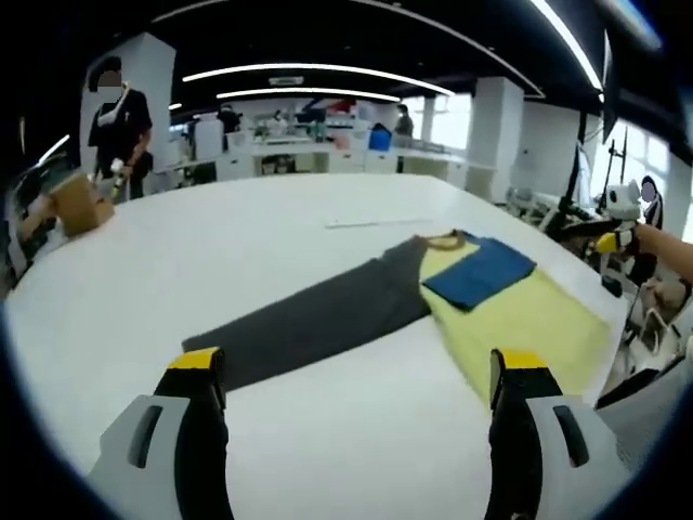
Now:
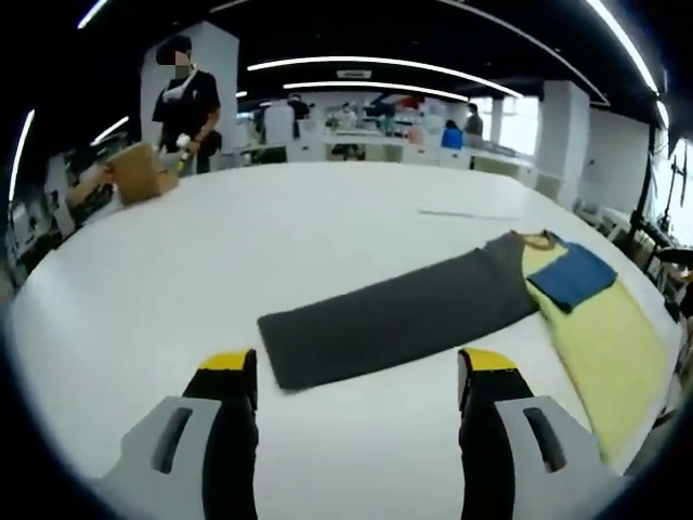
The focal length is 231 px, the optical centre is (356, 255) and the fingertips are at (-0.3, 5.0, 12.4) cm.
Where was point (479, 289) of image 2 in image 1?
[368, 299]
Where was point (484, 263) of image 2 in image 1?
[378, 273]
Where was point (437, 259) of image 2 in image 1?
[337, 271]
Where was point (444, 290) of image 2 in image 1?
[335, 303]
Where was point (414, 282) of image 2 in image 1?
[310, 296]
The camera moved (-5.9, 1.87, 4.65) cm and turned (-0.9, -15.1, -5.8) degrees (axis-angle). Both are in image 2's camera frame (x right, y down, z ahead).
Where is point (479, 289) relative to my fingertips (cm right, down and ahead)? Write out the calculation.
Match in image 1: (368, 299)
Lens distortion: too large to triangulate
Estimated depth ≈ 25.6 cm
Right of the camera ≈ 15.3 cm
Down from the camera ≈ 4.3 cm
From the fingertips = (right, down, depth) - fingertips = (15.3, 4.3, 25.6) - (-0.3, 5.0, 12.4) = (15.6, -0.7, 13.2) cm
Between the fingers? no
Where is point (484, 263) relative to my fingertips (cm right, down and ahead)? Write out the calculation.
Match in image 1: (378, 273)
Lens distortion: too large to triangulate
Estimated depth ≈ 30.4 cm
Right of the camera ≈ 19.0 cm
Down from the camera ≈ 1.3 cm
From the fingertips = (right, down, depth) - fingertips = (19.0, 1.3, 30.4) - (-0.3, 5.0, 12.4) = (19.3, -3.7, 18.0) cm
Between the fingers? no
